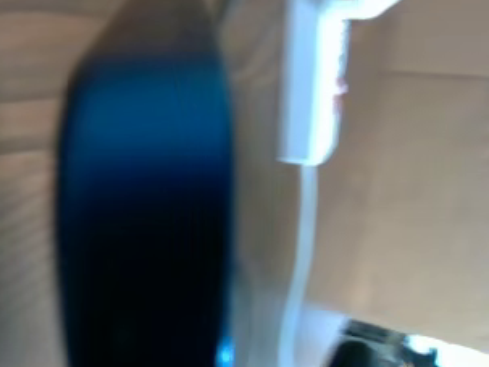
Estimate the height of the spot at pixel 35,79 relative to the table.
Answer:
Measured up from the table, the spot at pixel 35,79 is at 0.0 in.
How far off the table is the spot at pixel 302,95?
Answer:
The spot at pixel 302,95 is 0.6 in above the table.
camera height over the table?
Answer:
The lens's height over the table is 4.8 in.
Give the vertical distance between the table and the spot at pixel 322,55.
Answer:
The spot at pixel 322,55 is 1.0 in above the table.
